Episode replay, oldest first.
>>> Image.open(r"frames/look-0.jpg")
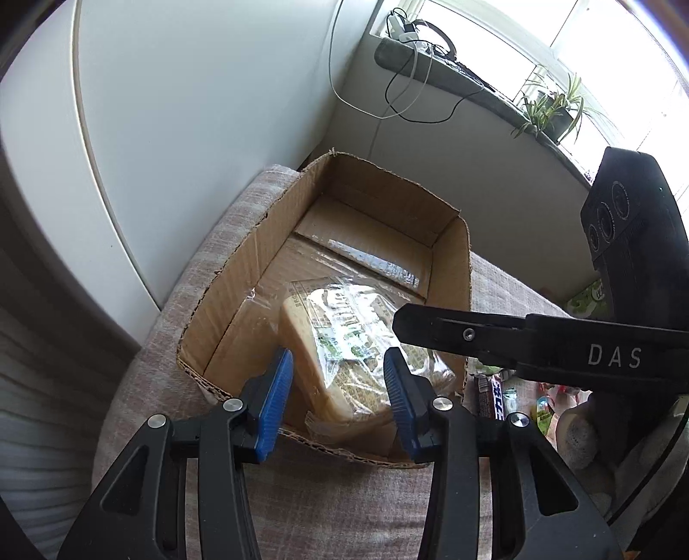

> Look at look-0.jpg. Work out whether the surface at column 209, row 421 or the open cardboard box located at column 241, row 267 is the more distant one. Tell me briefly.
The open cardboard box located at column 241, row 267 is deeper.
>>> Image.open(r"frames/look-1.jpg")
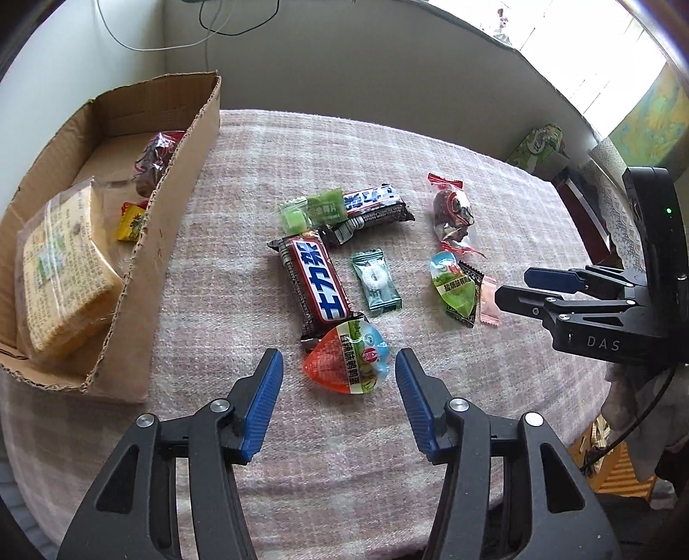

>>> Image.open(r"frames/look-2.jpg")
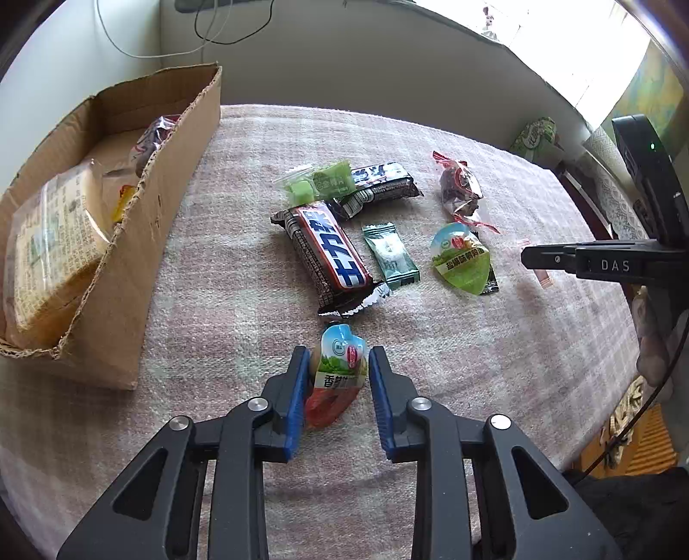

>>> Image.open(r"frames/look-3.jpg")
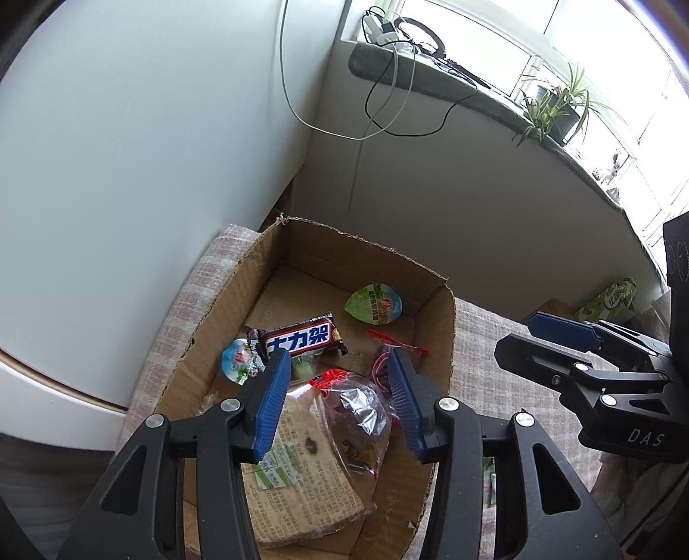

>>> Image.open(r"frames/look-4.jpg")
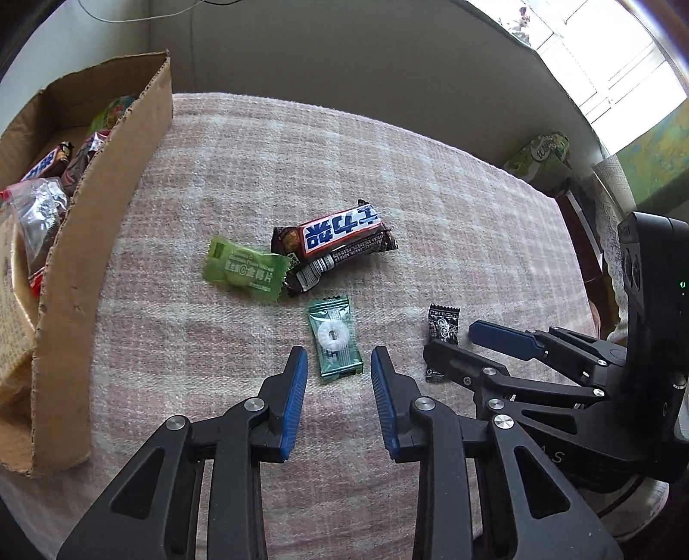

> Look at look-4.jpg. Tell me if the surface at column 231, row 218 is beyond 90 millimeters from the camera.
yes
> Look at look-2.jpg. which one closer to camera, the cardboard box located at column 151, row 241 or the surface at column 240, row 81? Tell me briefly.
the cardboard box located at column 151, row 241
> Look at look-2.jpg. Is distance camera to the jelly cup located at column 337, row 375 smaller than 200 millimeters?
yes
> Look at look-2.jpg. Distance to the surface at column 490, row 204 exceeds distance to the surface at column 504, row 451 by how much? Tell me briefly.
187 millimeters, approximately.
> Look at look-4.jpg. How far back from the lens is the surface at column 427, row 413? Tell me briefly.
Estimated at 72 millimeters.
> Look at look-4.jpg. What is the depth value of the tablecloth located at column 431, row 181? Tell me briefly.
226 millimeters from the camera.
